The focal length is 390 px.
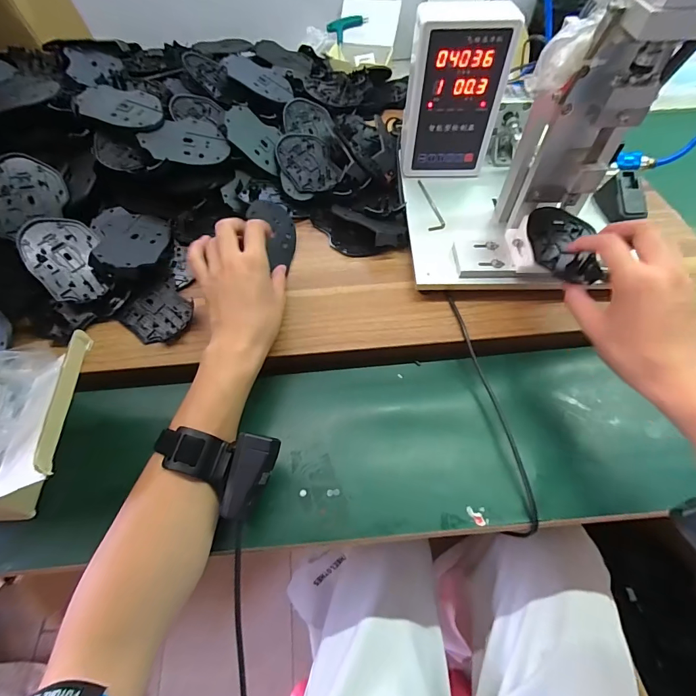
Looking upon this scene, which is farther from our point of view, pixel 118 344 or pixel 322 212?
pixel 322 212

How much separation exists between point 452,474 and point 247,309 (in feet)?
0.82

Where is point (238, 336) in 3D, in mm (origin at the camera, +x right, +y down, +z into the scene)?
(-104, -11, 359)

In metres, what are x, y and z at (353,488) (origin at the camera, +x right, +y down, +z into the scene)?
(0.005, 0.132, 0.364)

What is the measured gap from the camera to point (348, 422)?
1.322 ft

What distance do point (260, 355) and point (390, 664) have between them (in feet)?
1.13

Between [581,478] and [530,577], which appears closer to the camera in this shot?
[581,478]

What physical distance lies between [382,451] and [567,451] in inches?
7.59

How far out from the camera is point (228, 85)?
1.960 feet

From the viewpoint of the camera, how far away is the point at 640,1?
26.5 centimetres

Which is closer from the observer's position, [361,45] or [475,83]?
[475,83]

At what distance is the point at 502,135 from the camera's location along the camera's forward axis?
0.57 metres

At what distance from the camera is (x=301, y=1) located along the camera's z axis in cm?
86.7

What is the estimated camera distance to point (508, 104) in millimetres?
541

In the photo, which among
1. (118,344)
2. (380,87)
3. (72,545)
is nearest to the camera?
(72,545)

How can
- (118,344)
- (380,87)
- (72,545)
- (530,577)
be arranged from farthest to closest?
(380,87) > (530,577) > (118,344) > (72,545)

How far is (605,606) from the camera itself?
0.42m

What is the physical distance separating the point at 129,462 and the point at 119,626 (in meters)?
0.16

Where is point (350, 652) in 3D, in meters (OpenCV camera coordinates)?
(0.002, 0.316, 0.404)

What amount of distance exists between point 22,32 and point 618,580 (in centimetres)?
152.7

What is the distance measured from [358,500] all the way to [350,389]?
0.12 meters

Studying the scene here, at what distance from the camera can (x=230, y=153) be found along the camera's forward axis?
52.3cm

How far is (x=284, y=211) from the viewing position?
507mm
